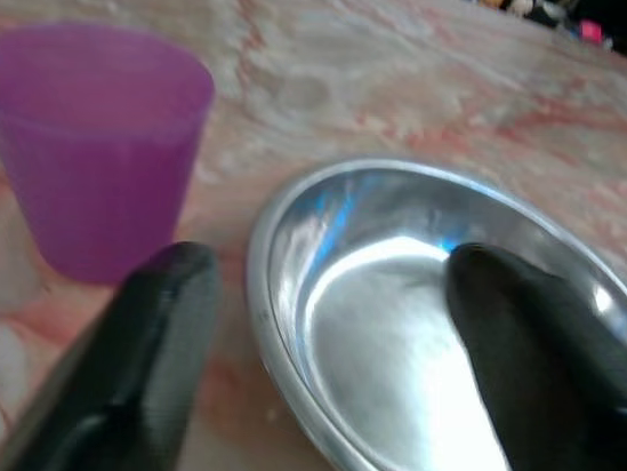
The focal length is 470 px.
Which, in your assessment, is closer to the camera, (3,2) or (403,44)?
(3,2)

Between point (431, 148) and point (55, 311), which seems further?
point (431, 148)

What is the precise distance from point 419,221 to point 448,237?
1.8cm

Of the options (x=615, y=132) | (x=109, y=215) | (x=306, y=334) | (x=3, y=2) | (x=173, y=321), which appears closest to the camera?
(x=173, y=321)

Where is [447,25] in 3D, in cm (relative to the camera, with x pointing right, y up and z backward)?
(18.7, 29.3, -64.7)

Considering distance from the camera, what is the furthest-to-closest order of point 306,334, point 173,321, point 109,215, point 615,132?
point 615,132, point 306,334, point 109,215, point 173,321

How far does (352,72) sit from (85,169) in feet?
1.11

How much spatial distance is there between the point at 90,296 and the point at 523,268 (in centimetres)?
16.6

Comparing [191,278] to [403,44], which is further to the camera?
[403,44]

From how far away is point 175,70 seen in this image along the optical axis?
0.17m

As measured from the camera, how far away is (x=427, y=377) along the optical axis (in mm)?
202

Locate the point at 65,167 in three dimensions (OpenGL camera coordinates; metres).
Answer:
(-0.075, 0.020, -0.137)

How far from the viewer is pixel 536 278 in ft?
0.27

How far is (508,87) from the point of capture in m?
0.53

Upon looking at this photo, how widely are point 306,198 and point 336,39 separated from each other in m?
0.34

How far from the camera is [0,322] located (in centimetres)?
16.9

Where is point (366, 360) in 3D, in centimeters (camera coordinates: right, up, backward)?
(2.2, -5.3, -20.0)

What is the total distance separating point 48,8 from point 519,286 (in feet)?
1.38

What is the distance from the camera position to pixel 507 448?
0.259 ft

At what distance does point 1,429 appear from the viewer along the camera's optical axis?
14.5 cm

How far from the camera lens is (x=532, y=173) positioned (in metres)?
0.38

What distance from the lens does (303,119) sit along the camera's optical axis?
34.0cm

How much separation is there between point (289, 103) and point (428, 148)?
0.11 metres
